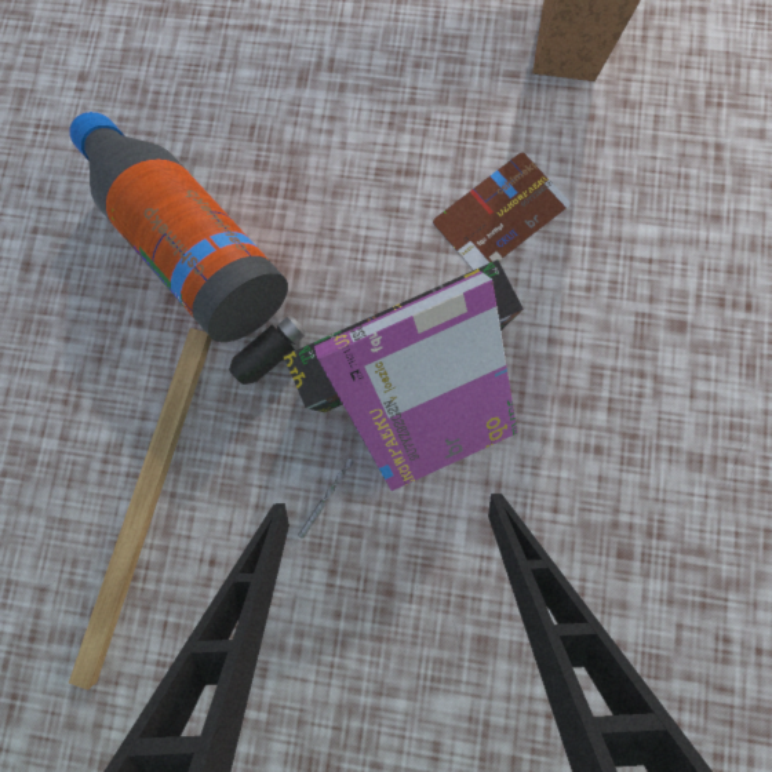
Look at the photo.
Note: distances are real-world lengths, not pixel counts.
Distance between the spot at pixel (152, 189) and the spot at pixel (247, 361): 4.4 inches
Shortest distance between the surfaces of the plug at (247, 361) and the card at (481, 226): 4.7 inches
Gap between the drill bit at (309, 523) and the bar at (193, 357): 3.9 inches
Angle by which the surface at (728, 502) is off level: 0 degrees
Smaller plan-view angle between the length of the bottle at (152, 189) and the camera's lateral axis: 48 degrees
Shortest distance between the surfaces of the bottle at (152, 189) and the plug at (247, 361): 0.4 inches
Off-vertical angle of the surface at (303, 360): 90 degrees
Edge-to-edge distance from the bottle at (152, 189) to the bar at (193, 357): 0.4 inches
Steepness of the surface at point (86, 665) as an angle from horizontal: 0 degrees
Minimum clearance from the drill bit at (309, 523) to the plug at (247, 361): 3.1 inches
